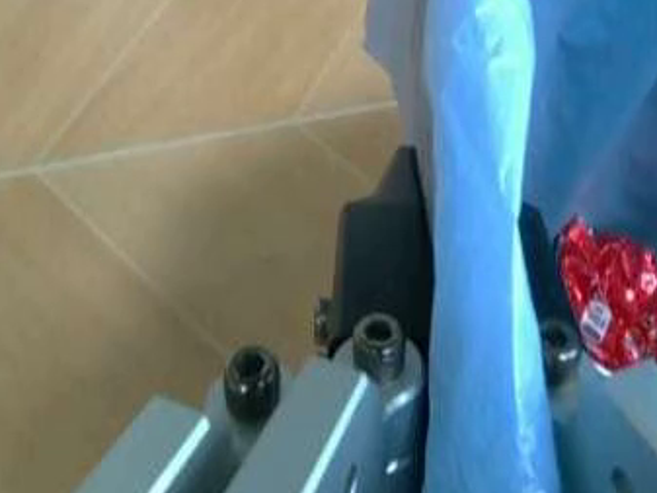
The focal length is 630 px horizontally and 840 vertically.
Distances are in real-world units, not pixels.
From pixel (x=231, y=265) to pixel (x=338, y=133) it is 11.4 centimetres.
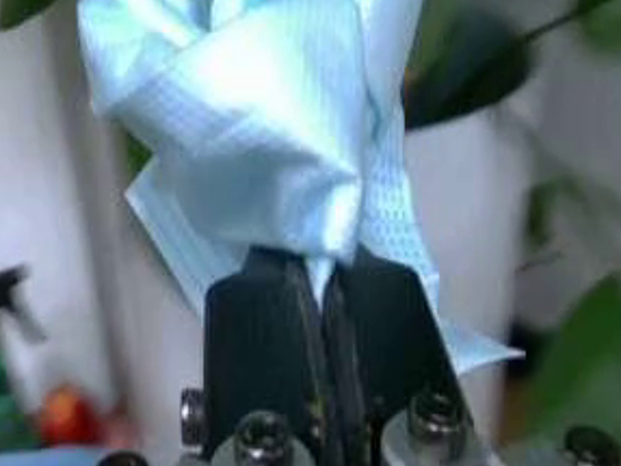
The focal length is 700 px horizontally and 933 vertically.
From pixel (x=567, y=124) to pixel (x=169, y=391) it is 53.7 centimetres.
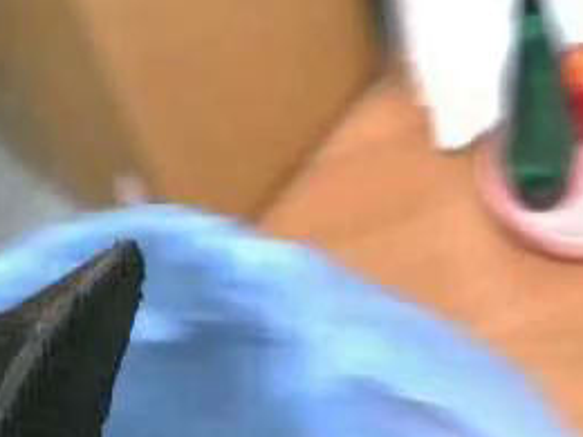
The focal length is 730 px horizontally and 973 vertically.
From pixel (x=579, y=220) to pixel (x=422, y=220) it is 16.3 centimetres.
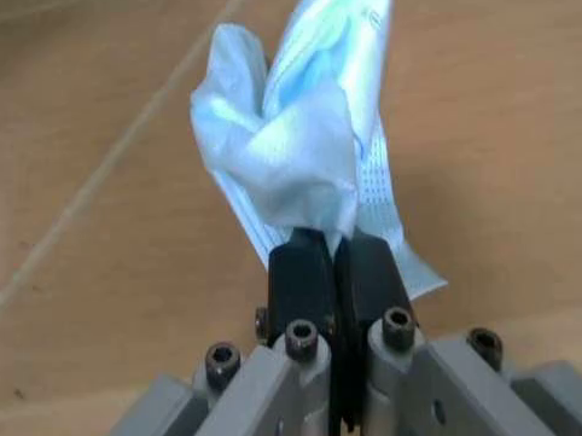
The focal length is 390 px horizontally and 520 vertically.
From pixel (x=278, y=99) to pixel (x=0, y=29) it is 16.4 centimetres.
